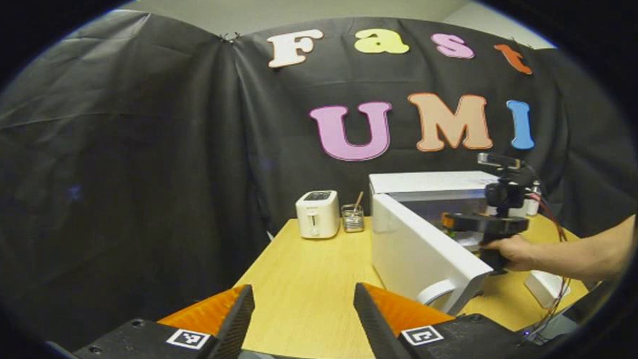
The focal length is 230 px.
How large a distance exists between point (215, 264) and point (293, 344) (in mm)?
543

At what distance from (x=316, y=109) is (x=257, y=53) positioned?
0.408 metres

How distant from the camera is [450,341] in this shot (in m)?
0.057

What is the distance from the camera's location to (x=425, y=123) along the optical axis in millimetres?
823

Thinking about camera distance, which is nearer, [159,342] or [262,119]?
[159,342]

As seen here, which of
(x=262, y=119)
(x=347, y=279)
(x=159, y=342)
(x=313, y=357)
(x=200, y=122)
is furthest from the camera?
(x=262, y=119)

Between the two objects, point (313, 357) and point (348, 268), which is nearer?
point (313, 357)

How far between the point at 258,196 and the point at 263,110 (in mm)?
428

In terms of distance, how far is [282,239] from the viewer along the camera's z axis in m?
0.850

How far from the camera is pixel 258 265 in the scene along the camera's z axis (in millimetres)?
655

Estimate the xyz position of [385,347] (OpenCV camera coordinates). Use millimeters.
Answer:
(32, 82, 71)

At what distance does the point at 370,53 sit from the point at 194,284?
3.948 ft

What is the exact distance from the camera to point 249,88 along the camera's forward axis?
2.918ft

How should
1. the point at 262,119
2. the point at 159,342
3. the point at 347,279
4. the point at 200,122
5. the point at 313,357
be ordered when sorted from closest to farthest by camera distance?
the point at 159,342 < the point at 313,357 < the point at 347,279 < the point at 200,122 < the point at 262,119

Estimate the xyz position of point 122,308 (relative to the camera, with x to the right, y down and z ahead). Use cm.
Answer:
(-56.2, 40.1, 36.3)

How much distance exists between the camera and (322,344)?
1.036ft

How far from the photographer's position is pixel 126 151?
0.479 meters

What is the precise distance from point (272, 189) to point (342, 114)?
0.460 m

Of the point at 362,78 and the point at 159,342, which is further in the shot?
the point at 362,78

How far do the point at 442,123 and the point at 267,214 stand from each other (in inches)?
34.65

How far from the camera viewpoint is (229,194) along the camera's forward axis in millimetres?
853

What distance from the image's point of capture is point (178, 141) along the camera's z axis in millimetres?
652

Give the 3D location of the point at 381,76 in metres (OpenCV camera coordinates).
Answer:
(0.254, -0.471, 0.810)
